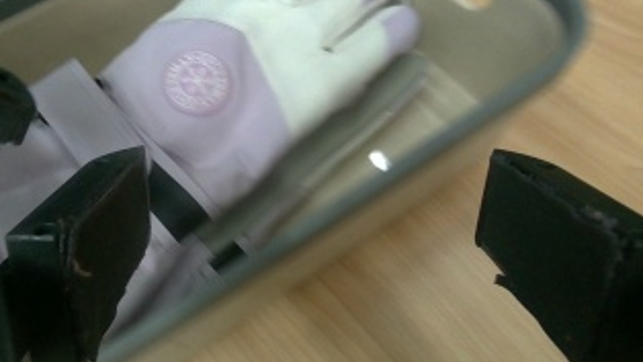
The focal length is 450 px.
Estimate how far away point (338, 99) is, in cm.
20.3
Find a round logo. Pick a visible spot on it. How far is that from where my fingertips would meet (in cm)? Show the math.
Where the fingertips would meet: pixel (304, 181), depth ≈ 11.2 cm
Round logo: pixel (195, 74), depth ≈ 19.6 cm
Ahead = object depth − fingertip depth = 19.6 − 11.2 = 8.4 cm
Right of the fingertips ≈ -4.1 cm
Down from the fingertips ≈ -4.2 cm
Distance = √(ahead² + right² + down²) = √(8.4² + (-4.1)² + (-4.2)²) = 10.2 cm
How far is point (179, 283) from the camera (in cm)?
18.8
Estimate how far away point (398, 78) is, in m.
0.234
